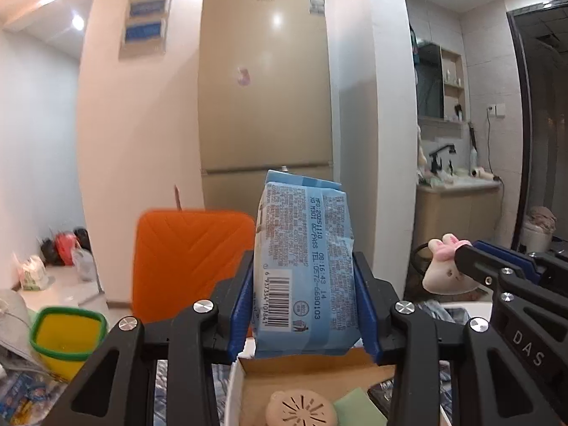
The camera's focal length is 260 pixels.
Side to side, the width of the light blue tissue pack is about 4.3 cm.
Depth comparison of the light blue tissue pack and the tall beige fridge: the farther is the tall beige fridge.
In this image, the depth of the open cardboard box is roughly 30.8 cm.
